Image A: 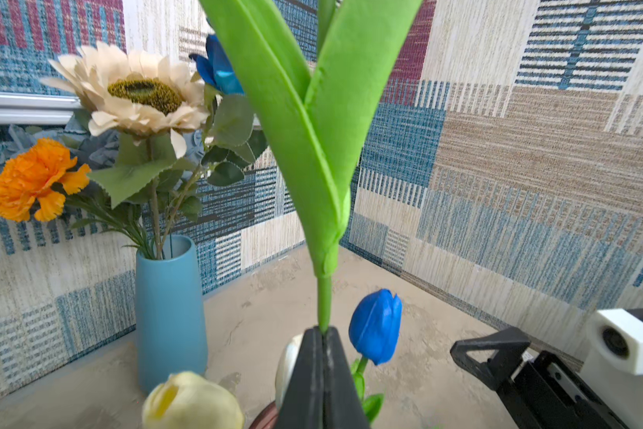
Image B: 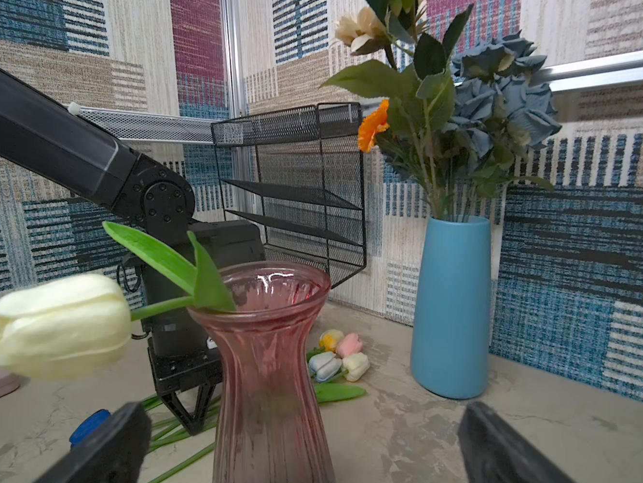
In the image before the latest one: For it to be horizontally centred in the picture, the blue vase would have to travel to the right.
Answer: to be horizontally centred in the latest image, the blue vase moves left.
